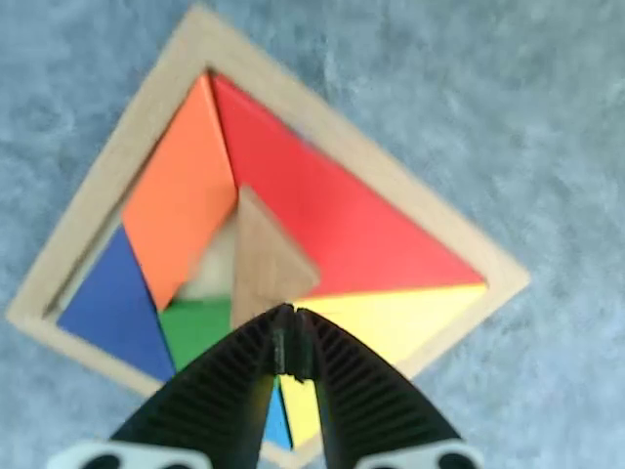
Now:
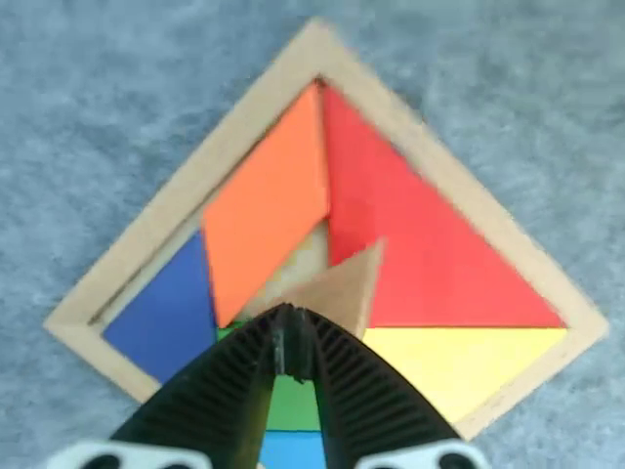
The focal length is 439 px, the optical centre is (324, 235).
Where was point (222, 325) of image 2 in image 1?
[160, 310]
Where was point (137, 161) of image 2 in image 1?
[52, 162]
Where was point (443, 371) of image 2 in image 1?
[375, 330]
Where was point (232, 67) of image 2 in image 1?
[124, 58]
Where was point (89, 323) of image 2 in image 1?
[44, 314]
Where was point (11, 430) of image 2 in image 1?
[6, 402]
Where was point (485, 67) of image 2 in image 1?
[388, 31]
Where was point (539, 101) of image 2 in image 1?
[449, 62]
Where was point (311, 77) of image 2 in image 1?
[200, 66]
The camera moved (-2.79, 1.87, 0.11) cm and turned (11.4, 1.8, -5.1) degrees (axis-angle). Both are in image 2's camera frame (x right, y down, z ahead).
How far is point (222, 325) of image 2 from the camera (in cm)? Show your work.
Match in image 1: (160, 310)
Lens distortion: small
Without the rotation = (160, 310) rotated by (-11.4, -1.8, 5.1) degrees = (124, 389)
Disparity in x = 124 − 222 = -98 px
Pixels from centre = 124 − 324 = -200 px
Depth = (focal length × move right − pixels from centre × move ahead) / disparity = (439 × (-2.79) − (-200) × 0.11) / (-98) = (-1224.81 − (-22)) / (-98) = -1202.81 / (-98) = 12.3 cm
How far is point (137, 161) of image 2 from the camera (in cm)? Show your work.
Match in image 1: (52, 162)
Lens distortion: small
Without the rotation = (52, 162) rotated by (-11.4, -1.8, 5.1) degrees = (42, 225)
Disparity in x = 42 − 137 = -95 px
Pixels from centre = 42 − 324 = -282 px
Depth = (focal length × move right − pixels from centre × move ahead) / disparity = (439 × (-2.79) − (-282) × 0.11) / (-95) = (-1224.81 − (-31.02)) / (-95) = -1193.79 / (-95) = 12.6 cm
